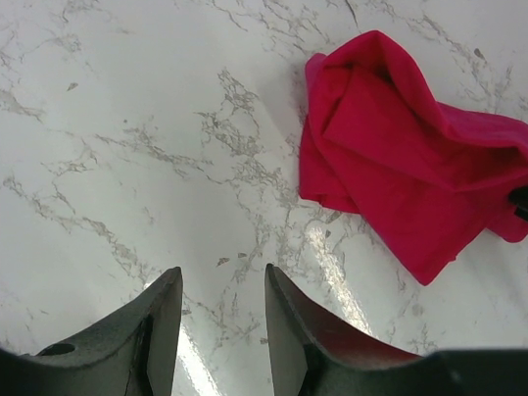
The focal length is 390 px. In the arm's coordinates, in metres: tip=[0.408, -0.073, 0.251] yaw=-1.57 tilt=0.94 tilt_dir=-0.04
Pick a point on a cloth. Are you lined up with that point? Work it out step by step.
Cloth: at (428, 168)
Spot straight below the gripper: (211, 261)
Gap right in the picture ≈ 0.187 m
Gap up in the picture ≈ 0.080 m
Picture right, in the arm's axes = (cos(yaw), sin(yaw)) = (cos(-1.57), sin(-1.57)) = (0.001, -1.000)
Picture up, in the arm's axes = (-sin(yaw), cos(yaw)) = (1.000, 0.001)
Move = gap right × picture right + gap up × picture up = 0.187 × (0.001, -1.000) + 0.080 × (1.000, 0.001) = (0.080, -0.187) m
New position = tip + move = (0.408, -0.073) + (0.080, -0.187) = (0.488, -0.260) m
Distance to move = √(0.080² + (-0.187)²) = 0.203 m
Lined up (within 0.02 m)? 0.203 ≥ 0.02, so no
